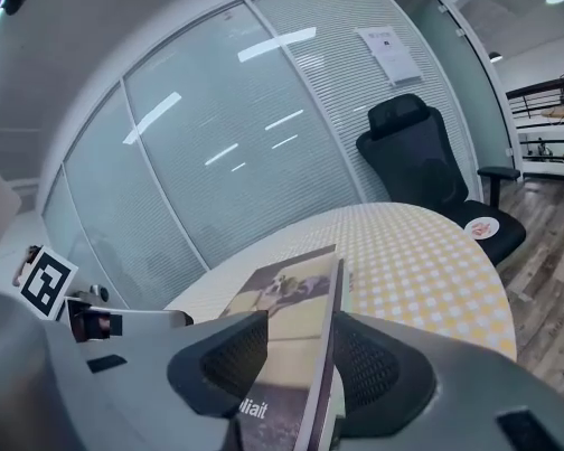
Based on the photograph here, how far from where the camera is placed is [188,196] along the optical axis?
1000 millimetres

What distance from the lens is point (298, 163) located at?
93.7cm

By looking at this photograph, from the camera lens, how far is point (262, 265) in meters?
0.530

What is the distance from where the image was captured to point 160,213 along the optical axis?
102.5 centimetres

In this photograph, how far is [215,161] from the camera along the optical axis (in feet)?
3.117

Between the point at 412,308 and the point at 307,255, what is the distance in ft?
0.515

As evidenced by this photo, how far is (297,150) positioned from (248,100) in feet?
1.375

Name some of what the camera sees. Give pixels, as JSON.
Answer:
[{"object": "book", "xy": [301, 364]}]

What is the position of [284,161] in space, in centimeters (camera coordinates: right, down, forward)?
(1.3, -36.5, 93.7)

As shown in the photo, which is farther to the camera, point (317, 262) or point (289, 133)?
point (289, 133)

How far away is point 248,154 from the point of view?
0.936 metres

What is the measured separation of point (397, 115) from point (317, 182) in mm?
575

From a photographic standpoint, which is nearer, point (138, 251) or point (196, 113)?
point (196, 113)

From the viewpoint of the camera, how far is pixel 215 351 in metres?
0.060

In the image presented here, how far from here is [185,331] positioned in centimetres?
6.8

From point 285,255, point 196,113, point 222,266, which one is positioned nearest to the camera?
point 285,255

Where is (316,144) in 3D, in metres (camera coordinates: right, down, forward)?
(0.190, -0.464, 0.908)

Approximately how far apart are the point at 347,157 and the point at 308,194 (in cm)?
31.6
